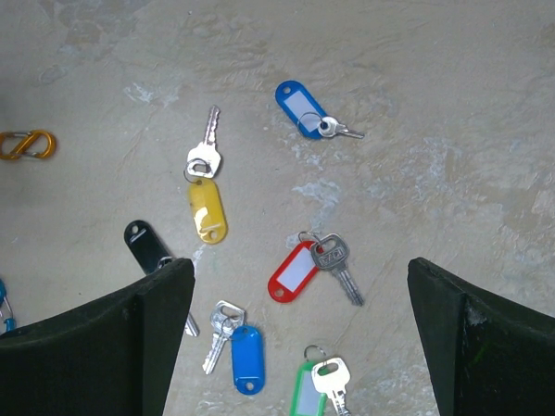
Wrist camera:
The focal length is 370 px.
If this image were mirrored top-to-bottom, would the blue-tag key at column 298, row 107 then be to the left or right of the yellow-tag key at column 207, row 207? right
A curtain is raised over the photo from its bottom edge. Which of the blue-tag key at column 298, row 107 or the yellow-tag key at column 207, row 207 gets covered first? the yellow-tag key
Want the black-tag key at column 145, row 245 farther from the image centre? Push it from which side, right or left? right
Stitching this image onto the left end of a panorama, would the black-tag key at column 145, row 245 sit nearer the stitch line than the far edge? no
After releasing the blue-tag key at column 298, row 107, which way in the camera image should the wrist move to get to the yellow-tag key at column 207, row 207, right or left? left
